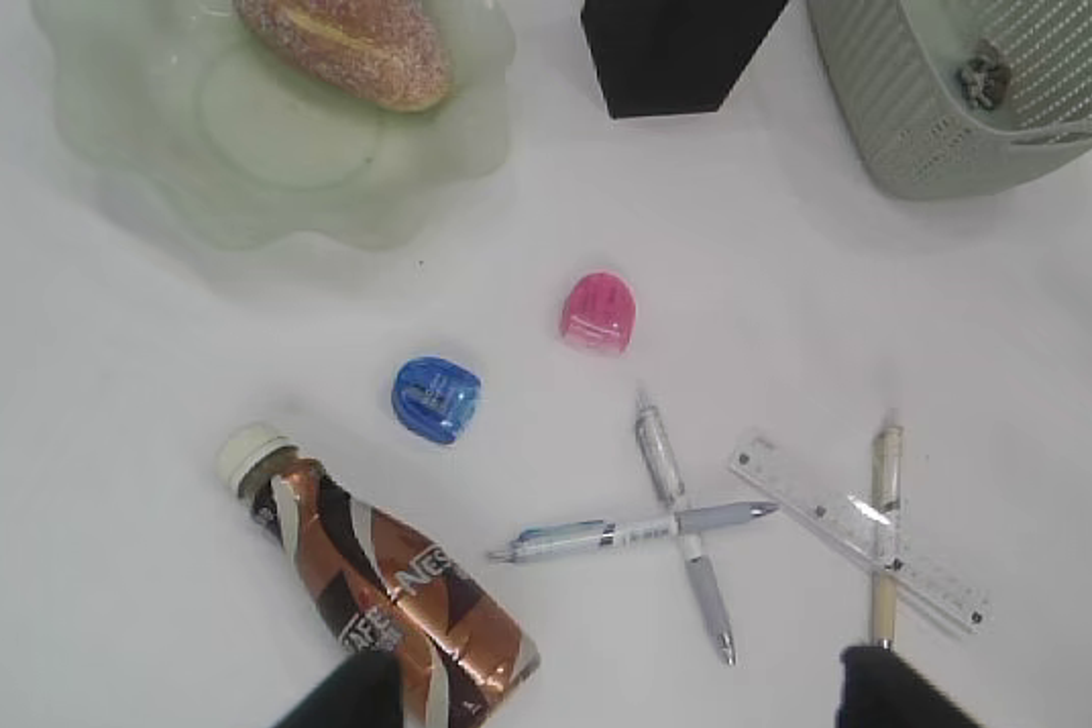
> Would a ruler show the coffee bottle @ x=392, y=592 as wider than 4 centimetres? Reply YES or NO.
YES
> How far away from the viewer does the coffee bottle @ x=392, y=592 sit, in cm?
41.3 centimetres
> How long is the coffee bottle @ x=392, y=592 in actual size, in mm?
164 millimetres
